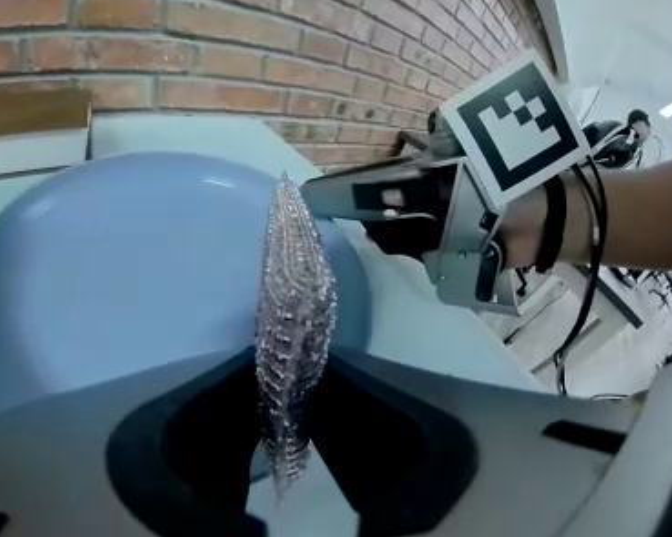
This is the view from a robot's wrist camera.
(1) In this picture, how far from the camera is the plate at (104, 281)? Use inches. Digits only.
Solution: 5.7
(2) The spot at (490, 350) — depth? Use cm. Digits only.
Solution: 23.9
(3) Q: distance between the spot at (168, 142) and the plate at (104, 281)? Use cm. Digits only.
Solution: 22.7
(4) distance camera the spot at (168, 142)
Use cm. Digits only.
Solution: 28.0
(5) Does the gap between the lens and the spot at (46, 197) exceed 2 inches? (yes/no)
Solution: yes
